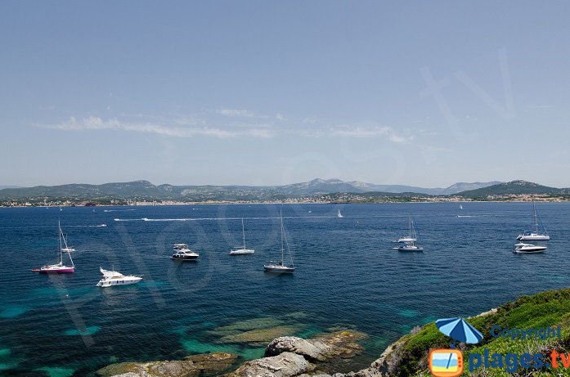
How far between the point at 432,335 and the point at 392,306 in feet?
83.2

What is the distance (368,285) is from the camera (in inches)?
2540

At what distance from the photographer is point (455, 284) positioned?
6373cm

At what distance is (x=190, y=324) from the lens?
153 ft

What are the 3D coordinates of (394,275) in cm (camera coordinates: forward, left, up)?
(7320, -2147, -1708)

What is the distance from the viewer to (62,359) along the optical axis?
1445 inches

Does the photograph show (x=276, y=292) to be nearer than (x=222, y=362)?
No

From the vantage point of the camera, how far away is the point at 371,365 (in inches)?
1254

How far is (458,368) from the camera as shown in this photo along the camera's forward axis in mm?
13359

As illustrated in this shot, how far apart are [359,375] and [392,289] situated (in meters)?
34.5

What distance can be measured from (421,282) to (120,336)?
49.3 m

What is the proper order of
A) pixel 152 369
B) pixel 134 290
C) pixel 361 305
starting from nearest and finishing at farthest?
1. pixel 152 369
2. pixel 361 305
3. pixel 134 290

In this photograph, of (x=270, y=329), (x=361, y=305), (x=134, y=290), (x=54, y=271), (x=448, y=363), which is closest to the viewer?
(x=448, y=363)

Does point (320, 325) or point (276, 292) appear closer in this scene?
point (320, 325)

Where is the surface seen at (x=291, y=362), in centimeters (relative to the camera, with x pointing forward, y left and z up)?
(3345, -59, -1564)

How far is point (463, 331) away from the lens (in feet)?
44.8

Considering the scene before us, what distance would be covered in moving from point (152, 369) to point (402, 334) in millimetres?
26707

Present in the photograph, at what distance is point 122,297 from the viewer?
6023 cm

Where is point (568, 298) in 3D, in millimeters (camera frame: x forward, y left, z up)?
(27777, -21112, -8249)

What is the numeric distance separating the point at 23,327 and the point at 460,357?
167 feet

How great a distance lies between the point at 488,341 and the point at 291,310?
3027 cm

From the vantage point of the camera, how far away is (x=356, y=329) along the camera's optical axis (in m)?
43.9

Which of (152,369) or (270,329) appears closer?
(152,369)
